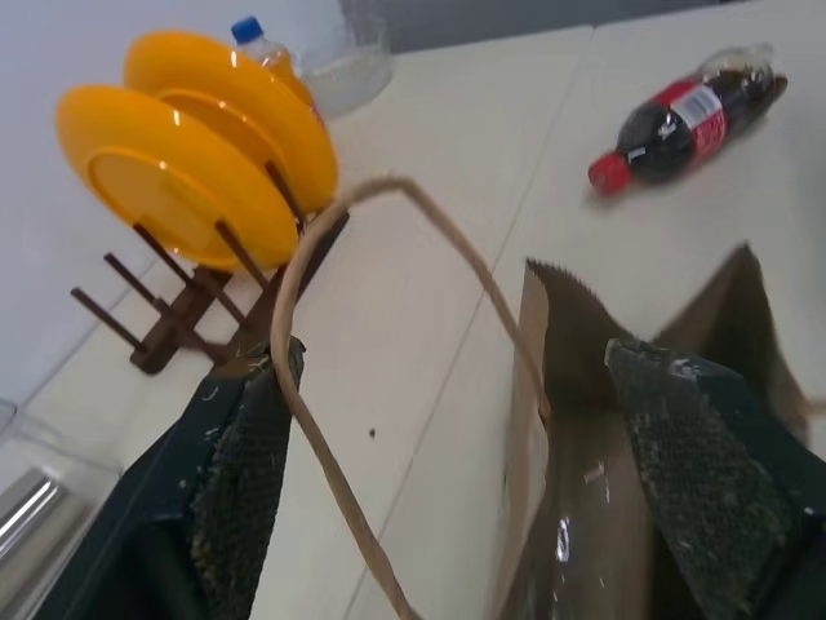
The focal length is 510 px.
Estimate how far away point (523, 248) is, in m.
0.38
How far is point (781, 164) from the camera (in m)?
0.36
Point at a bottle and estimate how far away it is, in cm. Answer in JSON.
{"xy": [687, 122], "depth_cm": 34.7}
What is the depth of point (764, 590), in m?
0.06
